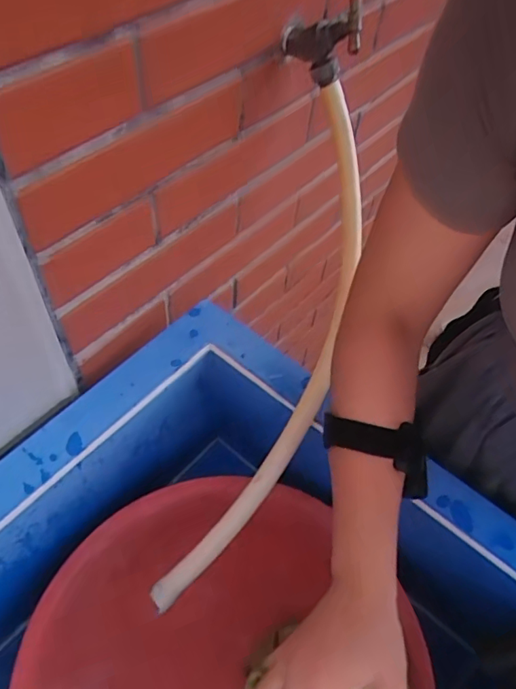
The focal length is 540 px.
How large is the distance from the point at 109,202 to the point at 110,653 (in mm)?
407

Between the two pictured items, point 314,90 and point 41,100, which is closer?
point 41,100

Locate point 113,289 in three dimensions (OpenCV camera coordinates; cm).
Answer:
(-14.1, -5.3, 52.5)

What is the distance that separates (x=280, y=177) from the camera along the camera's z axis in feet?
2.183

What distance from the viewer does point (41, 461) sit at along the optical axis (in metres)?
0.492

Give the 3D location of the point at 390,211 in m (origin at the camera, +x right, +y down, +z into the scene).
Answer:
(0.090, -0.090, 0.365)

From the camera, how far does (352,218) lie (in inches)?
21.78

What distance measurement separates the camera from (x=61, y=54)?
34.9 cm

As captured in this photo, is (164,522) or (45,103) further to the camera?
(164,522)

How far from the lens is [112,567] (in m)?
0.538

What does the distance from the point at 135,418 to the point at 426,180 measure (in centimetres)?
35.7

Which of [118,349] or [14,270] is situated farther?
[118,349]

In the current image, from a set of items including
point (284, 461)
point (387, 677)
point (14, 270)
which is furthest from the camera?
point (284, 461)

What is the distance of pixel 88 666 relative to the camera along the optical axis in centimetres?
48.7

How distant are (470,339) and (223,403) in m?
0.284

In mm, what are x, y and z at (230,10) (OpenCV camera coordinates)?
(-22, -272, 439)

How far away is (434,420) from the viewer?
54.6 cm

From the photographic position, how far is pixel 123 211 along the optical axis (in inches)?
18.87

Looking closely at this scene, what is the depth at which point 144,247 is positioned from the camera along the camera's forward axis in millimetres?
529

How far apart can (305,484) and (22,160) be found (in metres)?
0.377

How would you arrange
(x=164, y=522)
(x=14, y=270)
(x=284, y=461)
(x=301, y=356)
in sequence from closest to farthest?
1. (x=14, y=270)
2. (x=284, y=461)
3. (x=164, y=522)
4. (x=301, y=356)

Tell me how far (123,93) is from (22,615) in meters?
0.534

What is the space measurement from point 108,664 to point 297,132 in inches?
23.33
